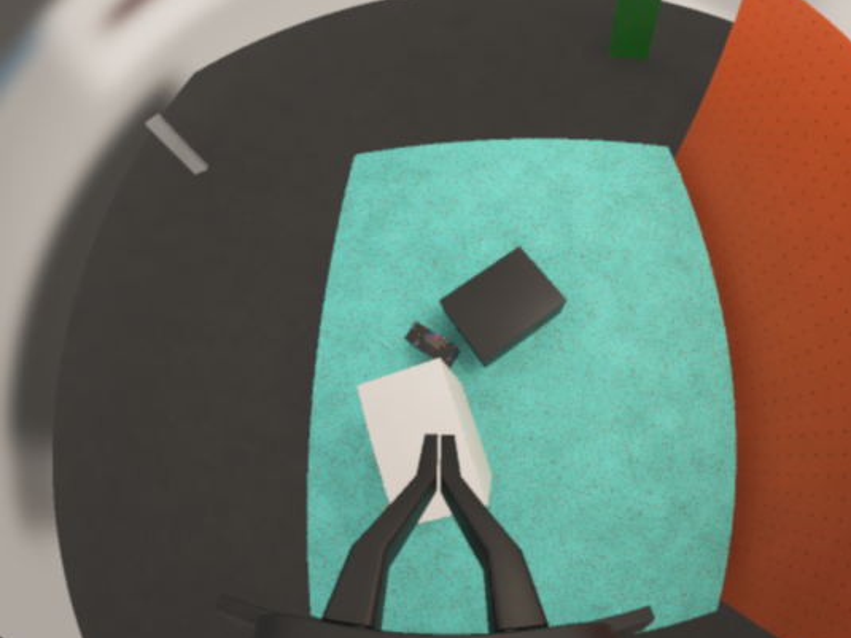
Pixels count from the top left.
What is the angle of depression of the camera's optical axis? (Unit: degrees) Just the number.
68
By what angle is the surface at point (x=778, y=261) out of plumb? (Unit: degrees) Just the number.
0
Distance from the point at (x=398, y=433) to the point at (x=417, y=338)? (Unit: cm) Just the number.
23.4
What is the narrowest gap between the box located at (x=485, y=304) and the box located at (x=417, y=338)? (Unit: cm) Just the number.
1.8
